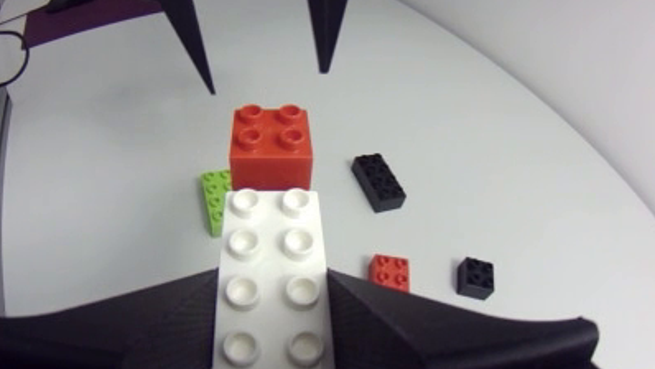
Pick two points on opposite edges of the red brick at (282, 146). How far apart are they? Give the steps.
Real size ≈ 3.3 cm
Edges: (231, 146), (311, 146)
Apparent size = 311 − 231 = 80 px
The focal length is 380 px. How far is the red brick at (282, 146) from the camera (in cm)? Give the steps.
Distance = focal length × real size / apparent size = 380 × 3.3 / 80 = 15.7 cm
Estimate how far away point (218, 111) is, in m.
0.46
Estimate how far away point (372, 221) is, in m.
0.36
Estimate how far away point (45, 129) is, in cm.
41.0
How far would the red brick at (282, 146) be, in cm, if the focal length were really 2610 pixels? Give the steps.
Distance = focal length × real size / apparent size = 2610 × 3.3 / 80 = 107.7 cm
